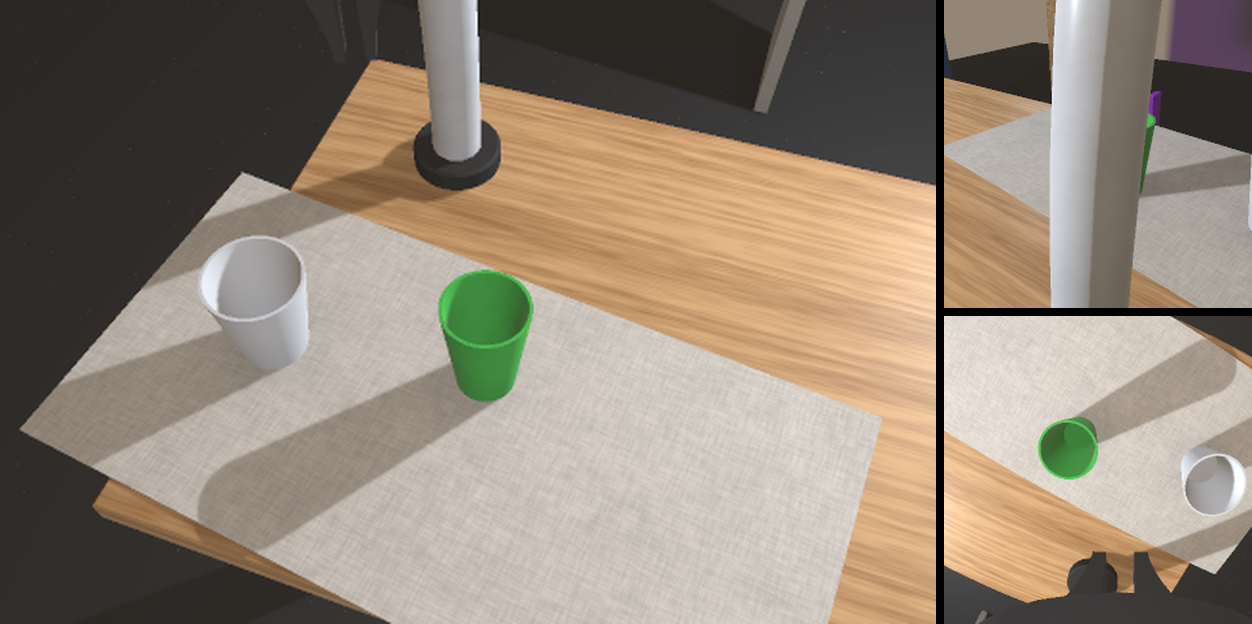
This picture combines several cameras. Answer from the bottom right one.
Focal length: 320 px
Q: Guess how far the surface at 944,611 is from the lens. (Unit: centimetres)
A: About 184.2 centimetres from the camera.
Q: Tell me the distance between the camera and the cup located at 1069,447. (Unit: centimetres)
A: It's 48.5 centimetres away.
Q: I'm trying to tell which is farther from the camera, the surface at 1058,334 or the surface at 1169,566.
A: My answer is the surface at 1169,566.
